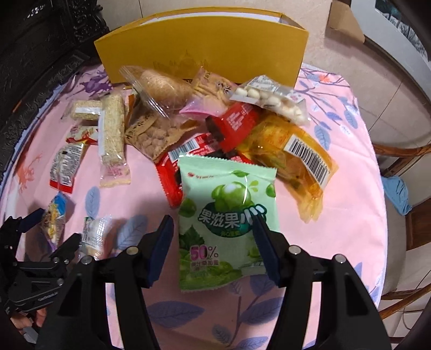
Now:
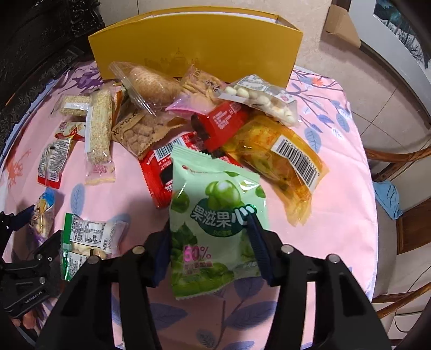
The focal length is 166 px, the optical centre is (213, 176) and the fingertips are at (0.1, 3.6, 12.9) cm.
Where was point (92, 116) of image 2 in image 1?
[104, 120]
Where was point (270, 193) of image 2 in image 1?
[283, 192]
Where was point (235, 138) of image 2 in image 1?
[249, 138]
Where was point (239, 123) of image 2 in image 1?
[252, 123]
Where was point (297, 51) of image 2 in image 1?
[303, 50]
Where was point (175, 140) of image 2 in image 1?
[189, 142]
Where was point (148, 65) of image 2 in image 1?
[157, 68]
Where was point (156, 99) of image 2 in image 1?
[168, 102]
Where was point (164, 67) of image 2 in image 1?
[173, 70]
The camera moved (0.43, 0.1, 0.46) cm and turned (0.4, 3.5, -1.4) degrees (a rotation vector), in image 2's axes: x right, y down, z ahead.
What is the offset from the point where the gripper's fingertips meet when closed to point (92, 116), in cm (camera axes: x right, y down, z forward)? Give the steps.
Same point in image 1: (104, 120)
Lens distortion: too large to triangulate
Depth by eye ≈ 14.5 cm
Right of the camera ≈ -14.1 cm
Down from the camera ≈ -7.0 cm
Offset = (right, down, depth) - fingertips = (-14.1, -7.0, 14.5) - (0.1, 3.6, 12.9) = (-14.2, -10.6, 1.6) cm
Between the fingers? no
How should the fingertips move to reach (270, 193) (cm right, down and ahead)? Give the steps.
Same point in image 1: (283, 192)
Lens distortion: small
Corrected for the turn = (283, 192) rotated by (-0.4, -3.5, 1.4) degrees = (271, 194)
Parallax in x = 271 - 270 = 1 px, too small to triangulate
Depth by eye ≈ 15.3 cm
Right of the camera ≈ 5.5 cm
Down from the camera ≈ 1.7 cm
Offset = (right, down, depth) - fingertips = (5.5, 1.7, 15.3) - (0.1, 3.6, 12.9) = (5.4, -1.9, 2.4) cm
Between the fingers? no
